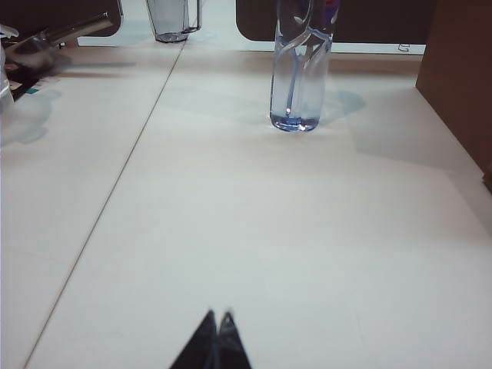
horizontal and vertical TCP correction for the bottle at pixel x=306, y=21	Right 2 in / up 2 in
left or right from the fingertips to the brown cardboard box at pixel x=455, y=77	Right
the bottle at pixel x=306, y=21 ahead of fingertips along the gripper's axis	13 in
